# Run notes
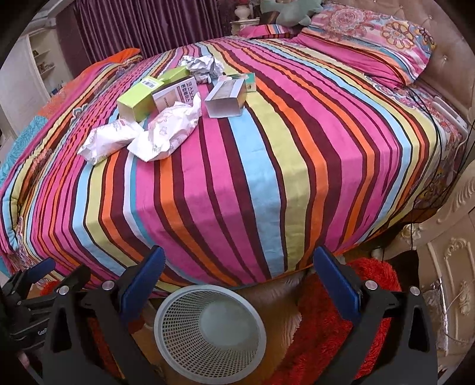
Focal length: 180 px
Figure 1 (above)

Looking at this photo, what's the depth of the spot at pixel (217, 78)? 34.3cm
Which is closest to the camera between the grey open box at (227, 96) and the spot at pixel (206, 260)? The grey open box at (227, 96)
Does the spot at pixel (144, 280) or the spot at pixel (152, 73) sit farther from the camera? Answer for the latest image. The spot at pixel (152, 73)
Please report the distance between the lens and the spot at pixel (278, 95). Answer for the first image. 26.2cm
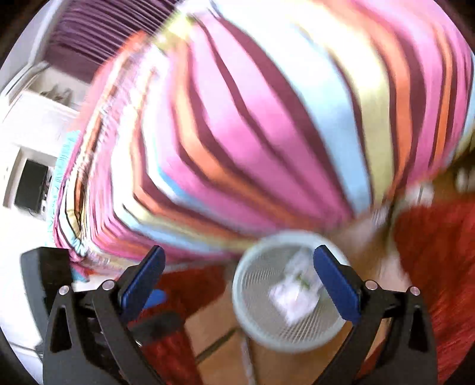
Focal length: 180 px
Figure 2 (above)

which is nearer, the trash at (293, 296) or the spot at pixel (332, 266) The spot at pixel (332, 266)
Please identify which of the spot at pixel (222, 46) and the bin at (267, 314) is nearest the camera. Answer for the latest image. The spot at pixel (222, 46)
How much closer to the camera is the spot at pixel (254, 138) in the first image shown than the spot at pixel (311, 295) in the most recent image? 17.1cm
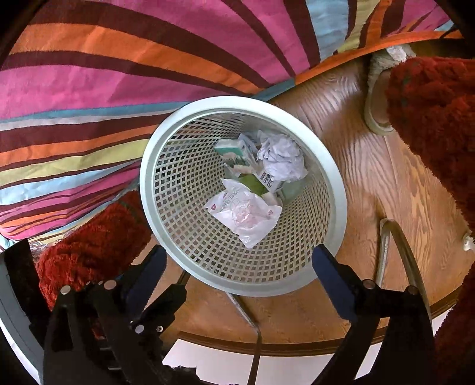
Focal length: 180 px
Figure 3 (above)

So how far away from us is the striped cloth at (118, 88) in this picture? 7.6cm
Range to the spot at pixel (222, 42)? 8.1cm
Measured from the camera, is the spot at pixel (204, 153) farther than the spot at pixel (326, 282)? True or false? True
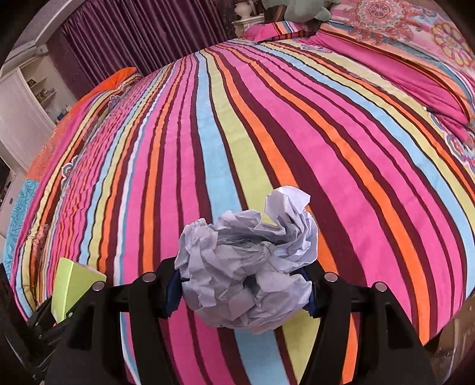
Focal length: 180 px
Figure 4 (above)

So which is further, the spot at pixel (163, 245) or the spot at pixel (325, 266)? The spot at pixel (163, 245)
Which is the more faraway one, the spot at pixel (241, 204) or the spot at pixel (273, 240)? The spot at pixel (241, 204)
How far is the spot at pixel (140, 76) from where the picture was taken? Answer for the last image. 108.3cm
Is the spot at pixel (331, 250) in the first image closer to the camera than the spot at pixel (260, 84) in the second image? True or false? False
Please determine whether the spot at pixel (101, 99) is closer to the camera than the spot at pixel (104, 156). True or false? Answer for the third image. True
